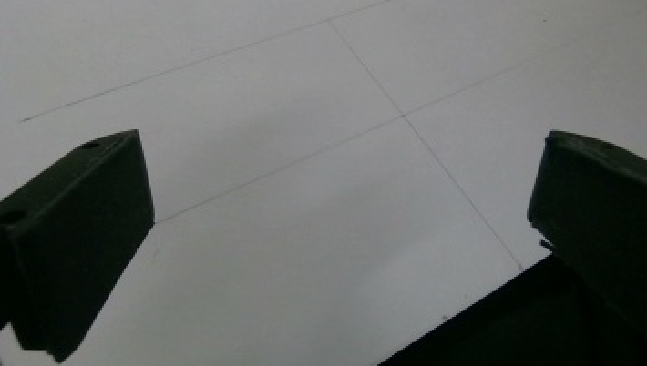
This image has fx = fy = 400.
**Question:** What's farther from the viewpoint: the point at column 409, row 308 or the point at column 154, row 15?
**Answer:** the point at column 154, row 15

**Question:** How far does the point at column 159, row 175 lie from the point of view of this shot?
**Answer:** 0.209 metres

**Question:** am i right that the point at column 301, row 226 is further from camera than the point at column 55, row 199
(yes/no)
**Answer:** yes

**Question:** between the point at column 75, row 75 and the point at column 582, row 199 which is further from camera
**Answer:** the point at column 75, row 75

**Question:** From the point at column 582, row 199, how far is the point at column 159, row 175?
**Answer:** 0.191 metres

